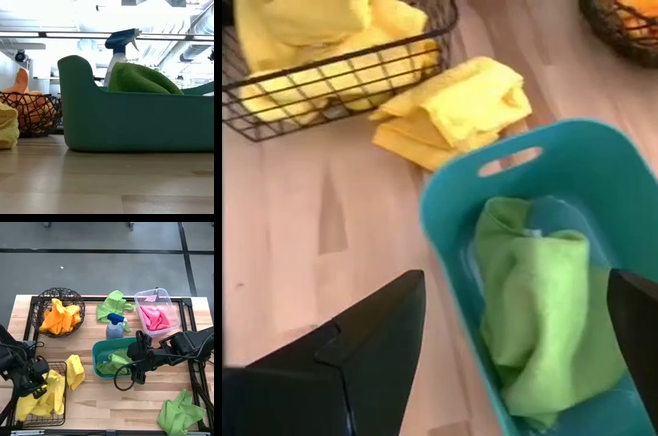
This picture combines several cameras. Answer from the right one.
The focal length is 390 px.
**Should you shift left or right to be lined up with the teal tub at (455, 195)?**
Left

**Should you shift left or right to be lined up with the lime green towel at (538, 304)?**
Right

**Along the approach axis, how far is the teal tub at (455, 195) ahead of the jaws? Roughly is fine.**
~242 millimeters

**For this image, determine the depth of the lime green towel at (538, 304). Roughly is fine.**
~279 millimeters

